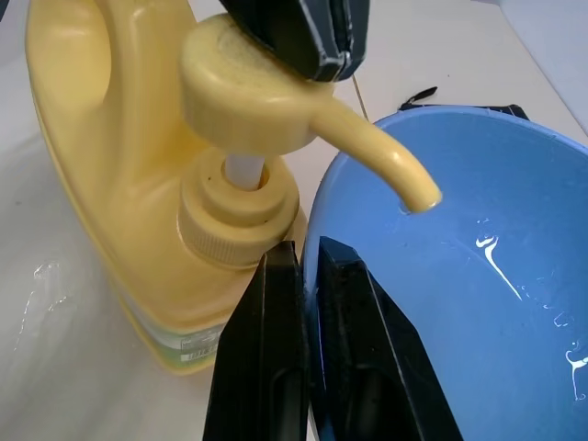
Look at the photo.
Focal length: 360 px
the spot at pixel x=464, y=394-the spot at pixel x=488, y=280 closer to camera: The spot at pixel x=464, y=394.
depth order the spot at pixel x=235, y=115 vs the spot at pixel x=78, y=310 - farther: The spot at pixel x=78, y=310.
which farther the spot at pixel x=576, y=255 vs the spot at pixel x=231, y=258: The spot at pixel x=576, y=255.
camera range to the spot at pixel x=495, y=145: 0.130 m.
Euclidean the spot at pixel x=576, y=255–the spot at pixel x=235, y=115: 0.150 m.
